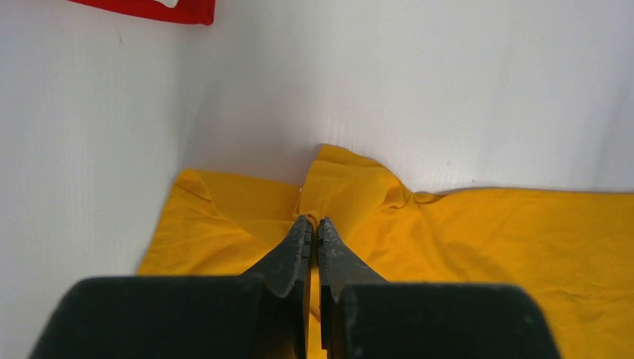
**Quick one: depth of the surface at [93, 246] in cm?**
26.1 centimetres

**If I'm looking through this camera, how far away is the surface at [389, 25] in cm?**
25.0 centimetres

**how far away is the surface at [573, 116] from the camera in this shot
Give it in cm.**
28.0 centimetres

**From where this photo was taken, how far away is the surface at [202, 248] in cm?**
26.7 centimetres

